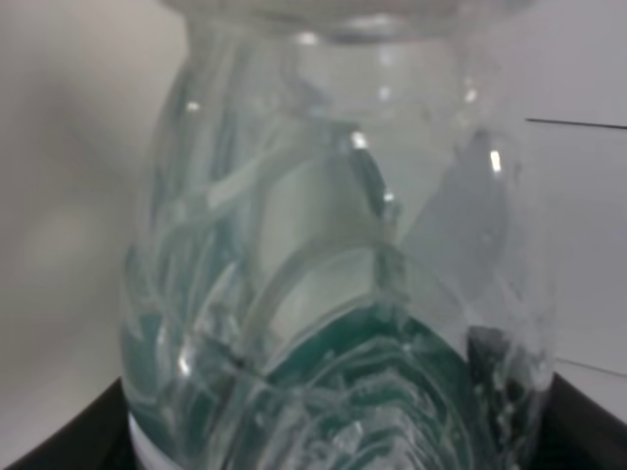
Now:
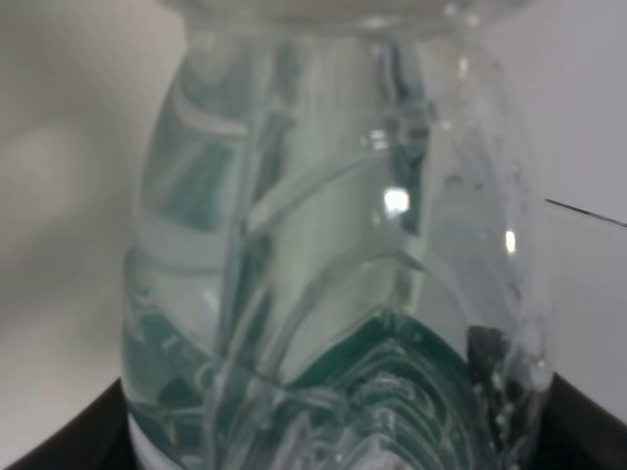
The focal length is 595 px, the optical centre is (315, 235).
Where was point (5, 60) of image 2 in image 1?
[11, 100]
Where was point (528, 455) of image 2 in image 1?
on the gripper
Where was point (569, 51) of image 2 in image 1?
out of view
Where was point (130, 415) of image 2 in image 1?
on the gripper
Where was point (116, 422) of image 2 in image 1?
on the gripper
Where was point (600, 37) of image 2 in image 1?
out of view
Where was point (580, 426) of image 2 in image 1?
on the gripper
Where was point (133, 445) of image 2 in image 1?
on the gripper
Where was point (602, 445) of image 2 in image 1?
on the gripper
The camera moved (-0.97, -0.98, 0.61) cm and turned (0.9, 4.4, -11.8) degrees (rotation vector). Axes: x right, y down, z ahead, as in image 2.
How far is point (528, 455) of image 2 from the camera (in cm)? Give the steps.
Same point in image 1: it moves with the camera, so can't triangulate
Depth by eye ≈ 10.7 cm
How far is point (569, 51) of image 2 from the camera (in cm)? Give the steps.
Same point in image 1: out of view, so can't triangulate
Depth by eye ≈ 35.7 cm
